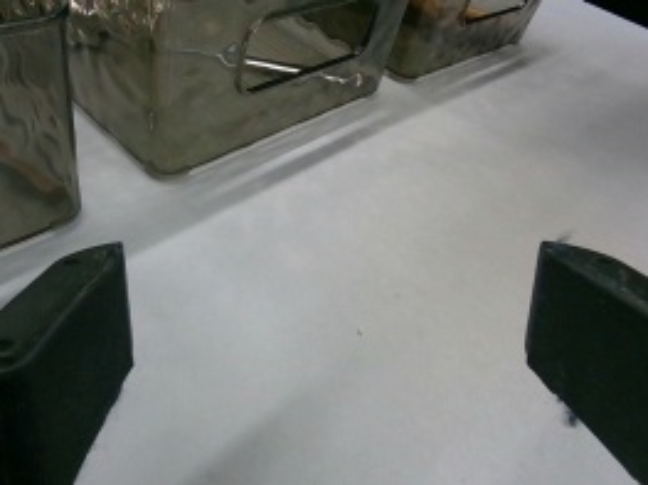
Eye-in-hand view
Farther one, the spot at (250, 434) or the spot at (567, 198)?
spot at (567, 198)
between the spot at (639, 422) and the spot at (28, 183) which is further from camera
spot at (28, 183)
what is distance of the spot at (92, 99) to the camera
[centimeters] A rough figure will do.
22
Give me the range from the camera to the spot at (484, 328). [centimeters] A rough figure will do.
20
Find the depth of the spot at (215, 62). [centimeters] A rough figure will do.
19
Estimate the distance that separates the spot at (92, 99) and the spot at (28, 183). [centimeters] A rough figure will do.
7
